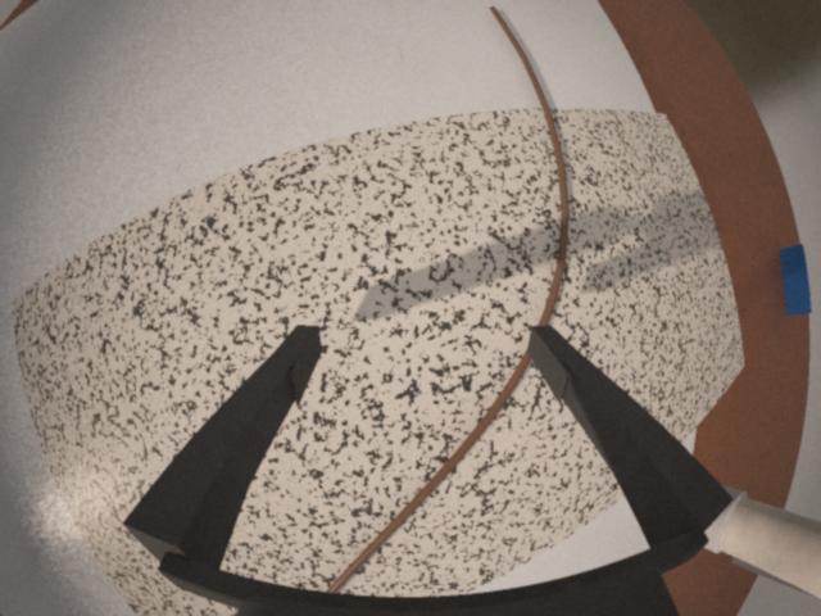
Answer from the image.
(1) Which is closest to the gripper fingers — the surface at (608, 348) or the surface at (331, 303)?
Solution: the surface at (331, 303)
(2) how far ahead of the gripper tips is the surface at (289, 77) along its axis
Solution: 95 mm
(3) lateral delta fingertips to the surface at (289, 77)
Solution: 91 mm left
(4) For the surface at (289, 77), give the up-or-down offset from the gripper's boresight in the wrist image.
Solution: 151 mm up
